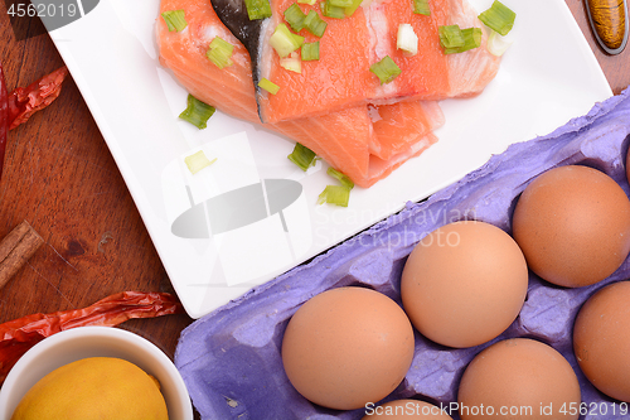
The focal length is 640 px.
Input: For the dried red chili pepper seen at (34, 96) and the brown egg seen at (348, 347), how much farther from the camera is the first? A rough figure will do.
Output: 4 centimetres
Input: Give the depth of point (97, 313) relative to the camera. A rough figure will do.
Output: 25 centimetres
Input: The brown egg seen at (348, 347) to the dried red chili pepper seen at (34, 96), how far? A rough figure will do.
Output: 15 centimetres
